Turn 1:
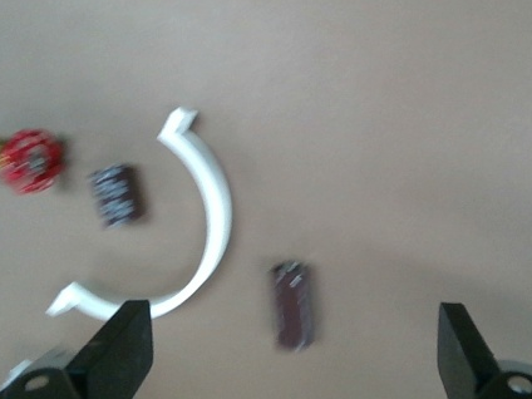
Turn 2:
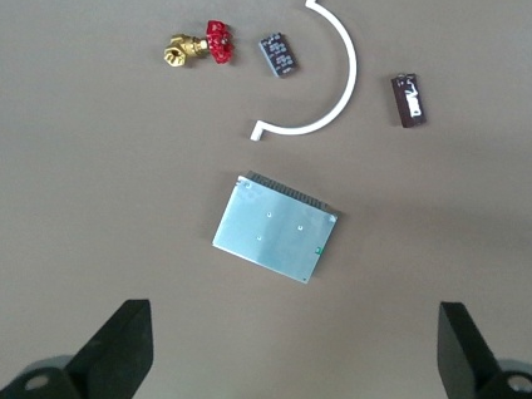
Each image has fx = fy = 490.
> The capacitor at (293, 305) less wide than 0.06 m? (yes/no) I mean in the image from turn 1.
yes
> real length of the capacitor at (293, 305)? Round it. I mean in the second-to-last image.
approximately 0.07 m
